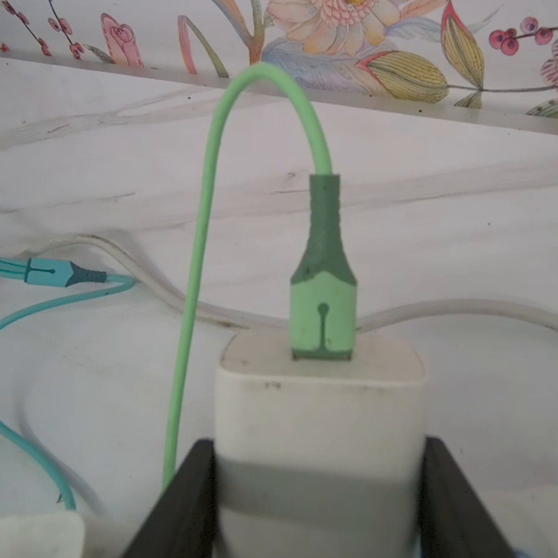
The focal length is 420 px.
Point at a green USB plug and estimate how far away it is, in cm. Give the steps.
Position in the image: (323, 294)
Opposite edges: (321, 358), (326, 174)
Apparent size = √((326 − 321)² + (358 − 174)²) = 184 px
Real size ≈ 3.3 cm
Distance = focal length × real size ÷ apparent size = 420 × 3.3 ÷ 184 = 7.5 cm
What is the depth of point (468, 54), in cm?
29.2
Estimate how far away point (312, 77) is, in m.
0.359
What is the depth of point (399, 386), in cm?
7.6
